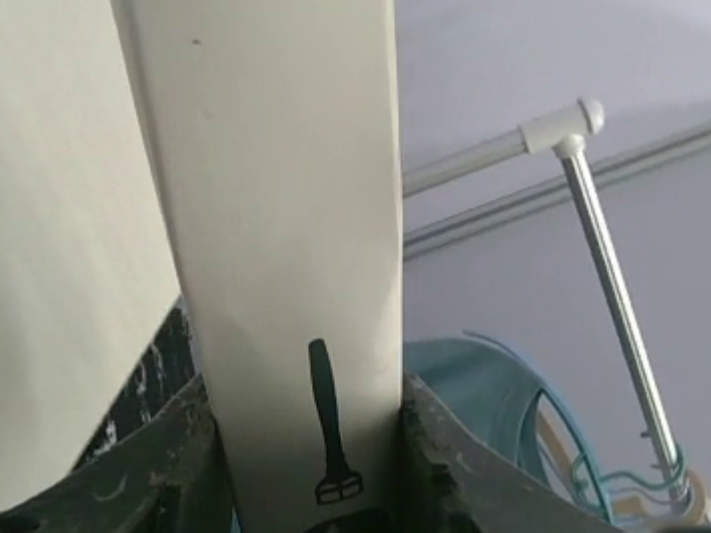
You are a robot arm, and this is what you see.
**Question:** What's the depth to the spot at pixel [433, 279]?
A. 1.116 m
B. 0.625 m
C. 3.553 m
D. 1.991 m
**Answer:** A. 1.116 m

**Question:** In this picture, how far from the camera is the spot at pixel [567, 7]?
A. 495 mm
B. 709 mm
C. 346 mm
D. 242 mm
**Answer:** B. 709 mm

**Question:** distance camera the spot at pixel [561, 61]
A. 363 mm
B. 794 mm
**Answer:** B. 794 mm

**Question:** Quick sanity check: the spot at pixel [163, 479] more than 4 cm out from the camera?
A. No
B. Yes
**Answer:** B. Yes

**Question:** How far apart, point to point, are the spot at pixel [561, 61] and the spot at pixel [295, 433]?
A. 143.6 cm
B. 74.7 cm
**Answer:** B. 74.7 cm

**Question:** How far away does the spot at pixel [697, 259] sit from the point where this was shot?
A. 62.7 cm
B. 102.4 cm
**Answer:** B. 102.4 cm

